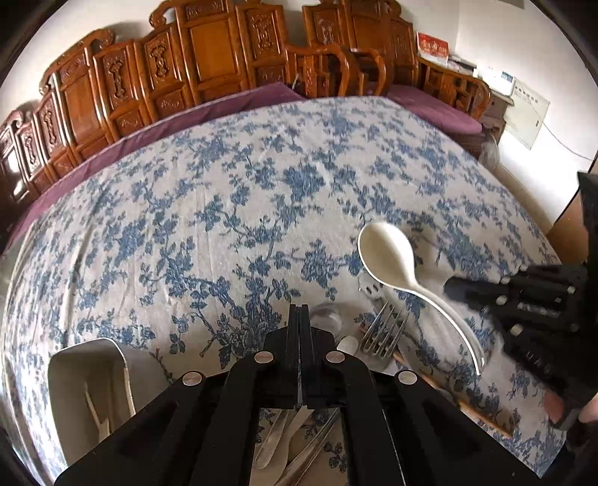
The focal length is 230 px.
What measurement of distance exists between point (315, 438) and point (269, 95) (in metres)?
1.011

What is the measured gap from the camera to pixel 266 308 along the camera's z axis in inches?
7.21

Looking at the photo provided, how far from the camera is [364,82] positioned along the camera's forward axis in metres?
0.601

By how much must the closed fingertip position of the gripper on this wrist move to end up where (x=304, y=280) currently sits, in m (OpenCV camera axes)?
(0.005, -0.012, 0.066)

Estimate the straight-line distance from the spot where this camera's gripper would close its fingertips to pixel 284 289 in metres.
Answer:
0.063

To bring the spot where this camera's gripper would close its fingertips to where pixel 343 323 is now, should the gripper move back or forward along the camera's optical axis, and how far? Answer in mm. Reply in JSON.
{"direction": "forward", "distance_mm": 43}

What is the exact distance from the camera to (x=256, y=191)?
26.2cm

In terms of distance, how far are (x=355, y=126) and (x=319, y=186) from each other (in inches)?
7.70

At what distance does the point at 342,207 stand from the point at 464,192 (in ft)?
0.648

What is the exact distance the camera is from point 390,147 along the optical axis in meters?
0.319

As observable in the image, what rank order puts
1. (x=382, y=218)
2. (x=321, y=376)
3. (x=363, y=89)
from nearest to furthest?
1. (x=321, y=376)
2. (x=382, y=218)
3. (x=363, y=89)

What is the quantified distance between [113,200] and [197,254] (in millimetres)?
232

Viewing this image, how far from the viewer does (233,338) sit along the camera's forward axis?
0.553ft

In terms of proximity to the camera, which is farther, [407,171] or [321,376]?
[407,171]

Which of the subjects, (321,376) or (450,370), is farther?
(450,370)

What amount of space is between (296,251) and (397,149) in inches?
9.93

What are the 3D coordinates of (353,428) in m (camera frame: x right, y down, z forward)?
(0.015, 0.047, 0.048)

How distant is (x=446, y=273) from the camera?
193mm

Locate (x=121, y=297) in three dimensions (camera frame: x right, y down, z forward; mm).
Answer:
(-188, 45, 188)

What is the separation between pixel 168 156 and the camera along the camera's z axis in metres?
0.336

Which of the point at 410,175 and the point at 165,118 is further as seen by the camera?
the point at 165,118

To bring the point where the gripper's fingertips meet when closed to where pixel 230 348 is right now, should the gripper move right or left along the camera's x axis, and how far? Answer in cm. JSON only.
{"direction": "left", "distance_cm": 5.3}

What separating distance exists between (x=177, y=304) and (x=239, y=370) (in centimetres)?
14.3

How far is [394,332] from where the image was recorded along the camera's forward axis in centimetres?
16.7

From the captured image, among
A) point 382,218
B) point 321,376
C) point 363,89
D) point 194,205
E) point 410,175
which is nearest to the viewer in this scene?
point 321,376

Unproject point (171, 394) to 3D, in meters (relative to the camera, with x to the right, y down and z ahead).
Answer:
(-0.041, 0.046, 0.056)

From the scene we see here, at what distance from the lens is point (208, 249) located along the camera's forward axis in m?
0.218
